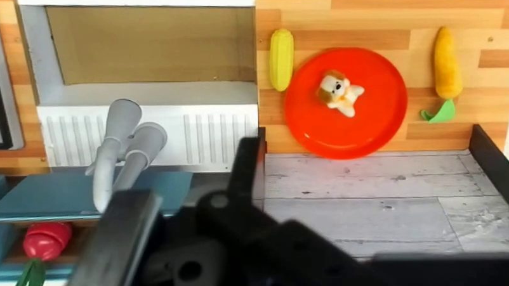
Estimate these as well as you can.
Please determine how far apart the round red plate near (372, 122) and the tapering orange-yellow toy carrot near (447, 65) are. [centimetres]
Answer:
About 13.3 cm apart.
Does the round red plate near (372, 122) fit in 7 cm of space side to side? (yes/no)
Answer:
no
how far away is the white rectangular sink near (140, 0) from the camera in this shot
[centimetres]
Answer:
I'd say 66.0 cm.
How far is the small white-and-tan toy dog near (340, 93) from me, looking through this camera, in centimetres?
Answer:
The depth is 62.3 cm.
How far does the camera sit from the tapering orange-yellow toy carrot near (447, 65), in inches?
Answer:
I'd say 25.1 in.
